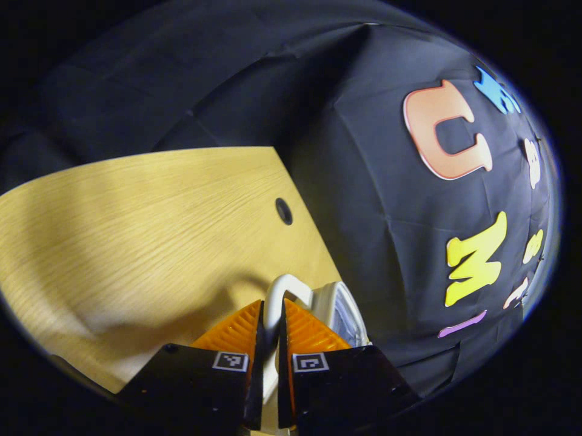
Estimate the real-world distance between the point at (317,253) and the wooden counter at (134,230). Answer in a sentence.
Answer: The estimated distance from the wooden counter at (134,230) to the point at (317,253) is 34.7 cm.
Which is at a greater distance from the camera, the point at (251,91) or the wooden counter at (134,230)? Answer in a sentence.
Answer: Comparing the point at (251,91) with the wooden counter at (134,230), the object at greater depth is the point at (251,91).
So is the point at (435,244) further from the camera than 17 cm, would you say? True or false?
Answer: True.
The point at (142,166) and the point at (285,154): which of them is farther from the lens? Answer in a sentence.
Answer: For the point at (142,166) versus the point at (285,154), the deeper object is the point at (285,154).
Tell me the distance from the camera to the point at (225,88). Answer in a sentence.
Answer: From where the picture was taken, the point at (225,88) is about 31.2 cm away.
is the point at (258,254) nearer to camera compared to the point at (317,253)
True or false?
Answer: True.
